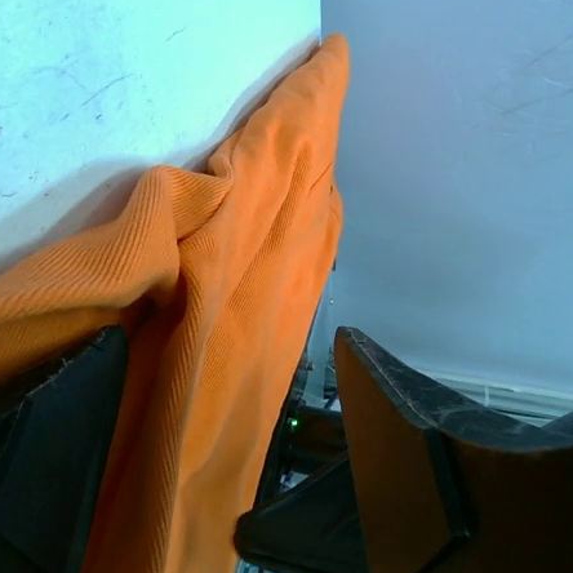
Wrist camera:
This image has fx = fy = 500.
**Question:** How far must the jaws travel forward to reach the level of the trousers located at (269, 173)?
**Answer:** ~10.8 centimeters

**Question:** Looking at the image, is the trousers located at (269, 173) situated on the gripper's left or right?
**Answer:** Right

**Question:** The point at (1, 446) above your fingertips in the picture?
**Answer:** No

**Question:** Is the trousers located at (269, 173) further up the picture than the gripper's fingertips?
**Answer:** Yes

